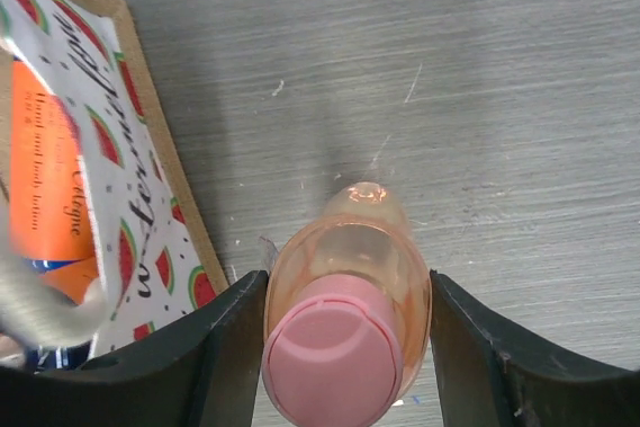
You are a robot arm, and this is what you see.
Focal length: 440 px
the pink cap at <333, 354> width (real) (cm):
3.3
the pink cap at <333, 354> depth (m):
0.102
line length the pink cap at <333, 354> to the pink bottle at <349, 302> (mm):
12
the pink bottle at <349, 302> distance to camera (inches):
4.2
